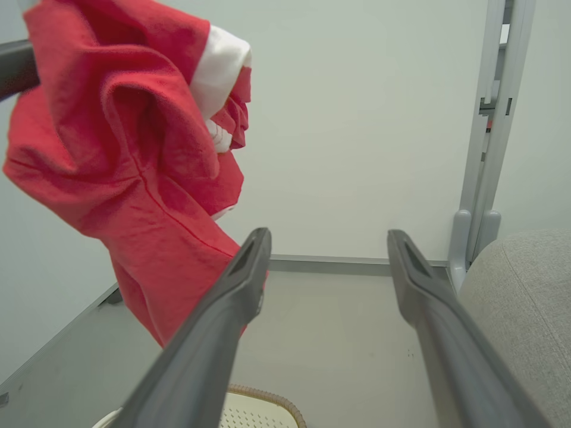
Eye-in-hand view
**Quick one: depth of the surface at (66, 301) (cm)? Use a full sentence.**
Relative to the camera, the surface at (66, 301) sits at a depth of 70.8 centimeters.

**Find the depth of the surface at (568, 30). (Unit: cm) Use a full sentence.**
In camera coordinates, the surface at (568, 30) has a depth of 44.2 centimeters.

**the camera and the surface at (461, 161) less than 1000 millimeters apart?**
Yep.

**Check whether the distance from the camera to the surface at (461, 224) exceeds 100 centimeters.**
Nope.

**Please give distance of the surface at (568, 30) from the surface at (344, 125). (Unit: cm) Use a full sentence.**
In the real scene, the surface at (568, 30) and the surface at (344, 125) are separated by 43.9 centimeters, point to point.

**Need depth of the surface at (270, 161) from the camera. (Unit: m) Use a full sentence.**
The surface at (270, 161) lies at roughly 0.730 meters from the camera.

